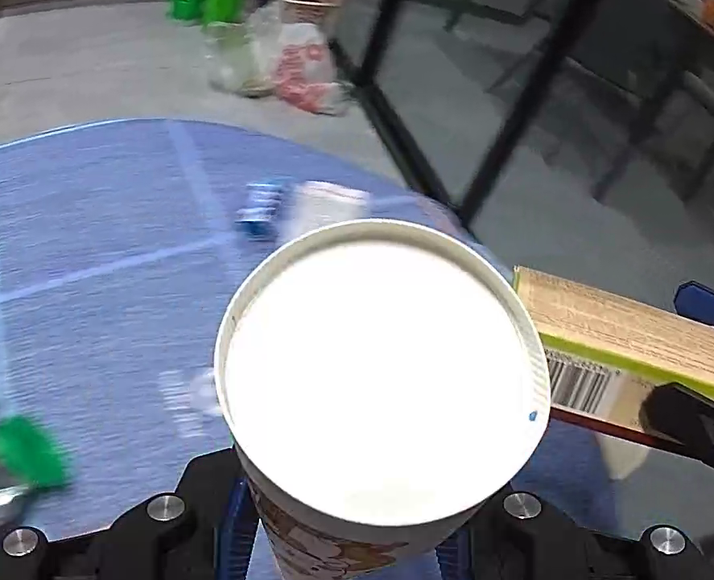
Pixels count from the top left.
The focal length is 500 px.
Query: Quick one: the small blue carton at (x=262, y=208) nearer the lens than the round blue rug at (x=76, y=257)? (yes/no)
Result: no
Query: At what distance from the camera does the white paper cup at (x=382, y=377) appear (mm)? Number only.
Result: 67
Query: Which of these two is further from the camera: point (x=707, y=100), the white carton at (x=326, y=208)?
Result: point (x=707, y=100)
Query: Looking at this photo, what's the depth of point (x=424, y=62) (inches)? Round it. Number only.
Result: 51
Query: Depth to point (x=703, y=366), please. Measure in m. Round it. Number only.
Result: 0.14
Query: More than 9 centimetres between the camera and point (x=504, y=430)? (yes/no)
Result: no
